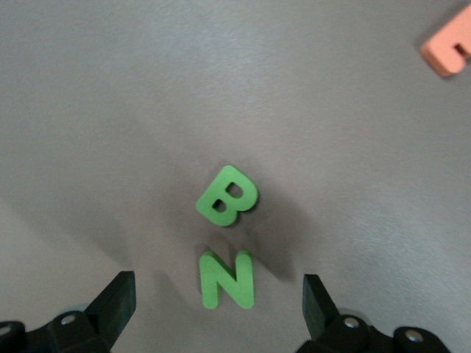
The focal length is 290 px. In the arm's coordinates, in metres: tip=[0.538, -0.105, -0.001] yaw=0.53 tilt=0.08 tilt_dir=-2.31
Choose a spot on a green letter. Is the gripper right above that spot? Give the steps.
Green letter: pixel (216, 275)
Spot straight below the gripper: (219, 287)
Offset right in the picture: about -0.002 m
Offset up in the picture: about 0.009 m
Picture right, in the arm's axes = (cos(yaw), sin(yaw)) = (cos(0.53), sin(0.53)) = (0.863, 0.506)
Picture up, in the arm's axes = (-sin(yaw), cos(yaw)) = (-0.506, 0.863)
Move = offset right * picture right + offset up * picture up = -0.002 * (0.863, 0.506) + 0.009 * (-0.506, 0.863) = (-0.006, 0.007) m
Goal = tip + move = (0.538, -0.105) + (-0.006, 0.007) = (0.532, -0.098) m
Distance to move = sqrt((-0.006)^2 + 0.007^2) = 0.009 m
Lined up (within 0.02 m)? 0.009 < 0.02, so yes
